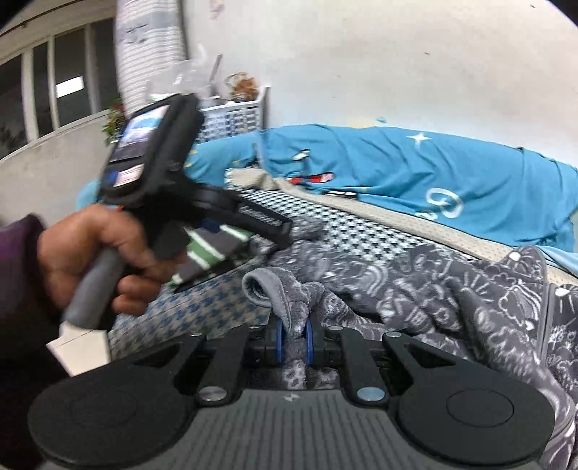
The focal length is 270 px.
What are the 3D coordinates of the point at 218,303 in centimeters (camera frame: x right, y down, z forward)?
(-9.9, 7.4, 35.8)

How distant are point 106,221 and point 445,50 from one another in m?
0.611

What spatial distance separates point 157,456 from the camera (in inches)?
1.34

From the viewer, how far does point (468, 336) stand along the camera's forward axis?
19.1 cm

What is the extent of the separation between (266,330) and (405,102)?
59.4 cm

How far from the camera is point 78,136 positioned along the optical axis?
183.8 cm

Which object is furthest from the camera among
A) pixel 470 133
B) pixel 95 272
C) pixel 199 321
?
pixel 470 133

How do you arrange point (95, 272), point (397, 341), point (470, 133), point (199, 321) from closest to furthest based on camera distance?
point (397, 341) < point (95, 272) < point (199, 321) < point (470, 133)

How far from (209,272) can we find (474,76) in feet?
1.991

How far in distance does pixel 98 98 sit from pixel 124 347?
284.9 centimetres

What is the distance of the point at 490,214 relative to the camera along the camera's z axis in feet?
1.133

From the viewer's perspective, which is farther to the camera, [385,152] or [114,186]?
[385,152]

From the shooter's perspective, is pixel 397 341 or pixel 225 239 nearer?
pixel 397 341

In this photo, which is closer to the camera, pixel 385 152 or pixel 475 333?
pixel 475 333

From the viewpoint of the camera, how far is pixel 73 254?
145mm

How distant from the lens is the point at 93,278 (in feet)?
0.510

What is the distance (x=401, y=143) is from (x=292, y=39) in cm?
54.0

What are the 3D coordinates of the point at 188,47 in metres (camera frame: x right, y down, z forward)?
(-0.642, -1.277, 1.248)

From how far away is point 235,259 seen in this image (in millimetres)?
445

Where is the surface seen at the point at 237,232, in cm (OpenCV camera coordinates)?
(-8.9, -3.0, 45.1)

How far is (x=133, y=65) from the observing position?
1028mm

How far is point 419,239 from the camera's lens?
0.427m

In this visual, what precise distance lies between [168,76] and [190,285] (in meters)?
0.718
